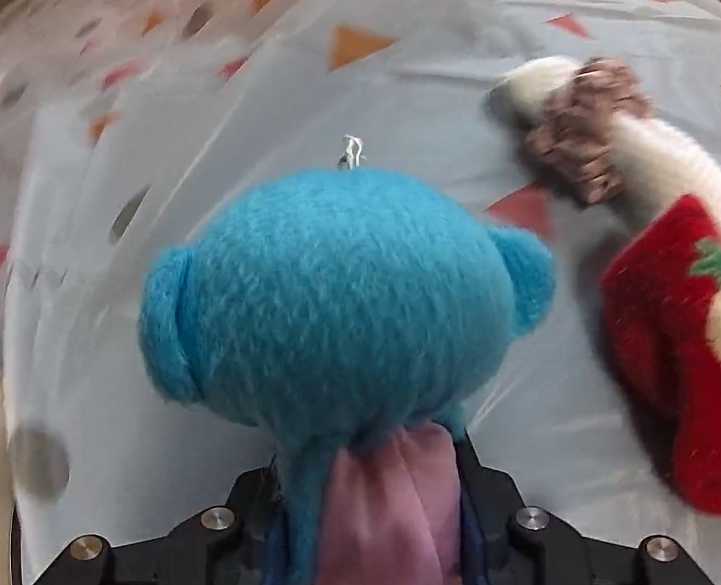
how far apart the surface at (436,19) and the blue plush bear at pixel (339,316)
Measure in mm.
185
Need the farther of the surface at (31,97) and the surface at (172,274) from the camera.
surface at (31,97)
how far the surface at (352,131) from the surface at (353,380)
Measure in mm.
133
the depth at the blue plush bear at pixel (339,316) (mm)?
70
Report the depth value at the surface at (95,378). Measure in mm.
150
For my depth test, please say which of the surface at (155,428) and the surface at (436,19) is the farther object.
surface at (436,19)
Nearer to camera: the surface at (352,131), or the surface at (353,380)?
surface at (353,380)
